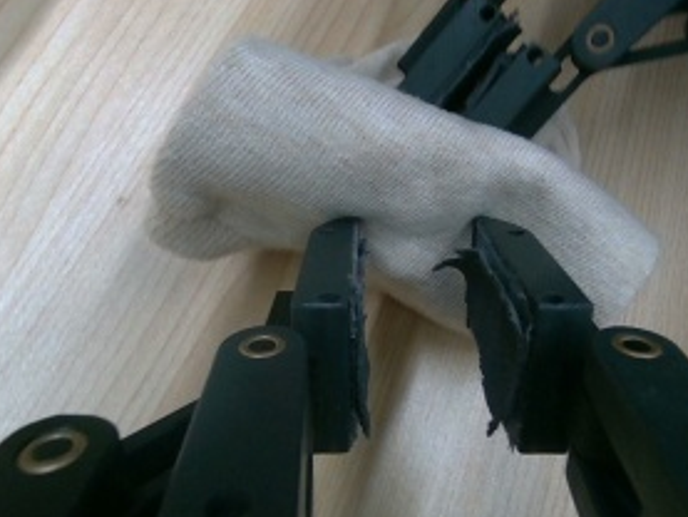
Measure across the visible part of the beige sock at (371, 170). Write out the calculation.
True size ≈ 8.3 cm
Edges: (175, 117), (657, 248)
Apparent size = sqrt((657 - 175)^2 + (248 - 117)^2) = 499 px
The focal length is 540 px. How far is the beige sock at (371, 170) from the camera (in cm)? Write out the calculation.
Distance from the camera = focal length * true size / apparent size = 540 * 8.3 / 499 = 9.0 cm
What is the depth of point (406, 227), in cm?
9.1
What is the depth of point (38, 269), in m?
0.120
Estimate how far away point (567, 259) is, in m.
0.090
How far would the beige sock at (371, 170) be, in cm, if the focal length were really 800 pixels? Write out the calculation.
Distance from the camera = focal length * true size / apparent size = 800 * 8.3 / 499 = 13.3 cm
